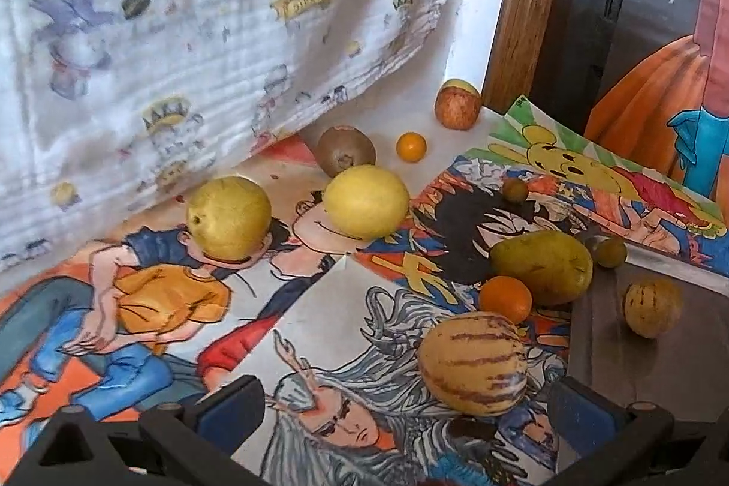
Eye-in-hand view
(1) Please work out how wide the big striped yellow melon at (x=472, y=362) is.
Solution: Just about 0.049 m.
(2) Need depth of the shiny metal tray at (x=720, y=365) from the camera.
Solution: Close to 0.273 m.
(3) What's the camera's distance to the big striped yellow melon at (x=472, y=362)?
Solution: The big striped yellow melon at (x=472, y=362) sits about 0.191 m away.
